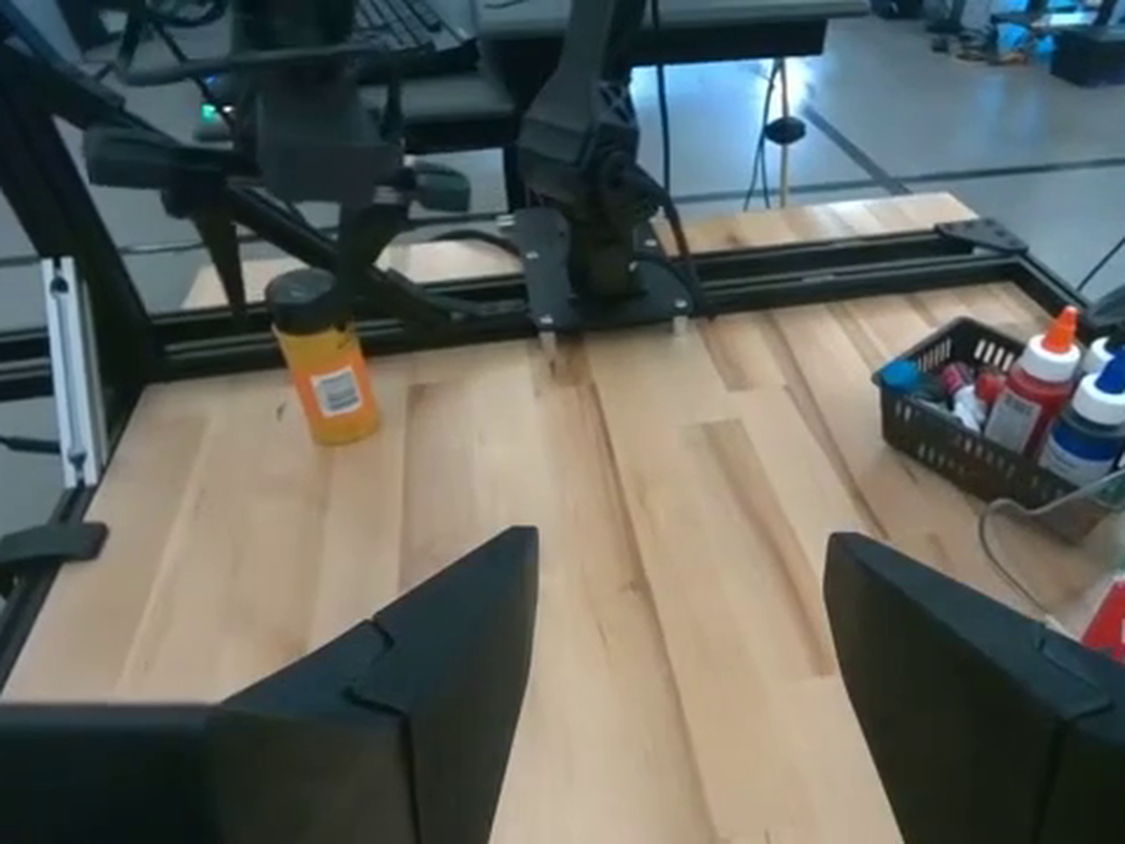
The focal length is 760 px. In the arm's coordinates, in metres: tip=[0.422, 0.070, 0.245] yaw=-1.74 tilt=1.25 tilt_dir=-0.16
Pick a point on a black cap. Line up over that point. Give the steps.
Black cap: at (305, 298)
Spot straight below the gripper: below the picture
Gap right in the picture: about -0.210 m
Gap up in the picture: about 0.329 m
Picture right, in the arm's axes = (cos(yaw), sin(yaw)) = (cos(-1.74), sin(-1.74)) = (-0.168, -0.986)
Picture up, in the arm's axes = (-sin(yaw), cos(yaw)) = (0.986, -0.168)
Move = gap right * picture right + gap up * picture up = -0.210 * (-0.168, -0.986) + 0.329 * (0.986, -0.168) = (0.360, 0.152) m
Target = tip + move = (0.422, 0.070) + (0.360, 0.152) = (0.782, 0.222) m
Length of the move = sqrt(0.360^2 + 0.152^2) = 0.391 m
Lined up to begin with (within 0.02 m)? 0.391 >= 0.02, so no
